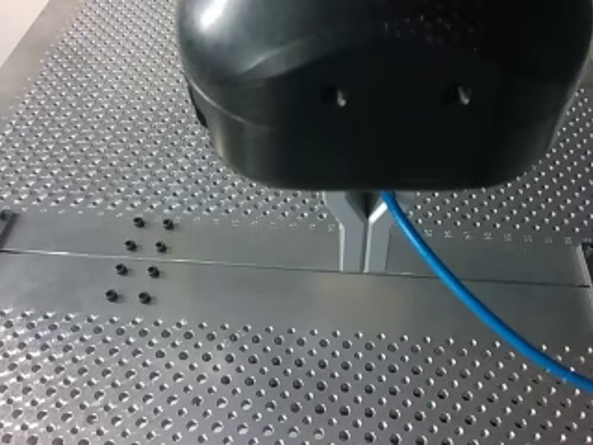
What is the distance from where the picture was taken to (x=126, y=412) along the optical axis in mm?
452

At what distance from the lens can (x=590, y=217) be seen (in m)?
0.58

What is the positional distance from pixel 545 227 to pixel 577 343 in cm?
13.6

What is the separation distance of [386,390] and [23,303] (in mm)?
335

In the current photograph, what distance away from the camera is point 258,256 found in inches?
21.80

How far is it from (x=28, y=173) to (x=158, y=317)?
0.25 m

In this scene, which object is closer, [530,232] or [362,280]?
[362,280]

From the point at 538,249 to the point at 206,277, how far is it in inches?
12.90

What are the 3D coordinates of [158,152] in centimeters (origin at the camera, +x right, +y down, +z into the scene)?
(-15.8, -7.9, 65.6)

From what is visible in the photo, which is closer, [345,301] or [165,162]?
[345,301]

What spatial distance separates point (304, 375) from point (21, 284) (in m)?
0.28

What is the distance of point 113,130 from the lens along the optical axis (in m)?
0.68

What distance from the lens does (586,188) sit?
23.90 inches

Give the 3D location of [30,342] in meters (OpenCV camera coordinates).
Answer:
(-0.230, 0.104, 0.496)

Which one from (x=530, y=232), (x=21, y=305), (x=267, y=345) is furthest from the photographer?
(x=530, y=232)

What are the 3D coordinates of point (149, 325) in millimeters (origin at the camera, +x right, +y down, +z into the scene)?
(-131, 92, 505)

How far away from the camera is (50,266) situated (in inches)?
21.66

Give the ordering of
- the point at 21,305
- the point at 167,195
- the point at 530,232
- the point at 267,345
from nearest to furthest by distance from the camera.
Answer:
the point at 267,345
the point at 21,305
the point at 530,232
the point at 167,195

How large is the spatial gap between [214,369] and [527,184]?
388 mm

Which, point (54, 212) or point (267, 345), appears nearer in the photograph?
point (267, 345)

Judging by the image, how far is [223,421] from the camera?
0.44 m

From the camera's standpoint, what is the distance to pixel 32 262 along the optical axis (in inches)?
21.81

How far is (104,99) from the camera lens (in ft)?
2.37
